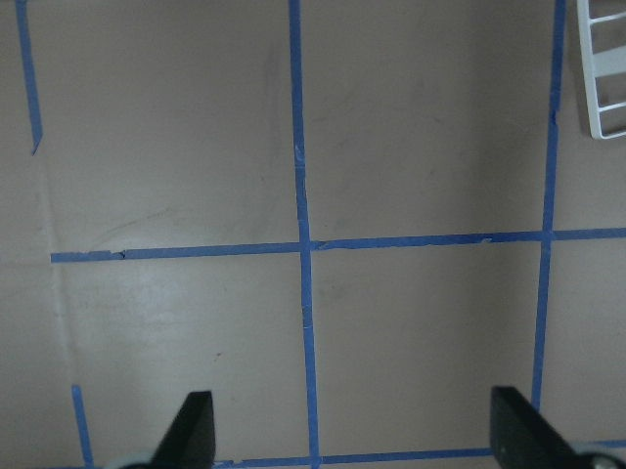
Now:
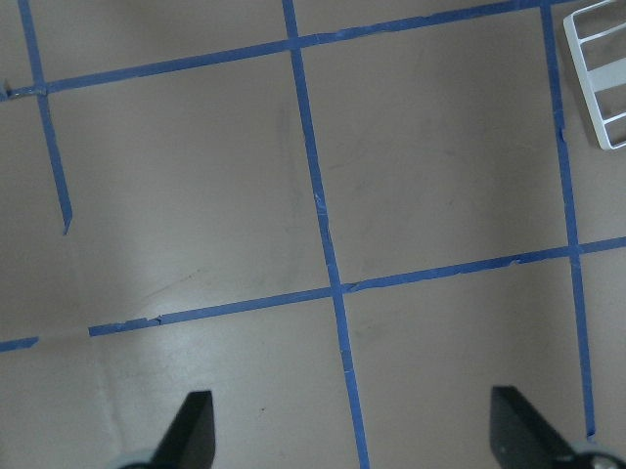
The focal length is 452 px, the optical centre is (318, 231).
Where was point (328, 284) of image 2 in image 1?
[297, 239]
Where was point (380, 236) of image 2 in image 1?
[355, 198]
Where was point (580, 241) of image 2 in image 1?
[554, 228]
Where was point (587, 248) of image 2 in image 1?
[560, 235]
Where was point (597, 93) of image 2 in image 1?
[597, 78]
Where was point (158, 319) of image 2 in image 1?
[122, 254]
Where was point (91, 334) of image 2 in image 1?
[52, 260]
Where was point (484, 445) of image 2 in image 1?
[430, 412]
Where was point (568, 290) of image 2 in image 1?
[535, 275]
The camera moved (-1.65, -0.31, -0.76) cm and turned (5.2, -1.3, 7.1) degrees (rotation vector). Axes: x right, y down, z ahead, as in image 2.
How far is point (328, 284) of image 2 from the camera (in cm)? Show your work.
Match in image 1: (297, 239)
Lens distortion: small
Corrected for the turn = (297, 239) rotated by (-5.2, 1.3, -7.1) degrees = (311, 282)
Shift in x = 311 - 328 = -17 px
Pixels from centre = 311 - 318 = -7 px
Depth = (focal length * move right - pixels from centre * move ahead) / shift = (452 * (-1.65) - (-7) * (-0.76)) / (-17) = (-745.8 - 5.32) / (-17) = -751.12 / (-17) = 44.2 cm
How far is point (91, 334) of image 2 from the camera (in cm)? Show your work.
Match in image 1: (52, 260)
Lens distortion: small
Corrected for the turn = (52, 260) rotated by (-5.2, 1.3, -7.1) degrees = (70, 333)
Shift in x = 70 - 91 = -21 px
Pixels from centre = 70 - 318 = -248 px
Depth = (focal length * move right - pixels from centre * move ahead) / shift = (452 * (-1.65) - (-248) * (-0.76)) / (-21) = (-745.8 - 188.48) / (-21) = -934.28 / (-21) = 44.5 cm
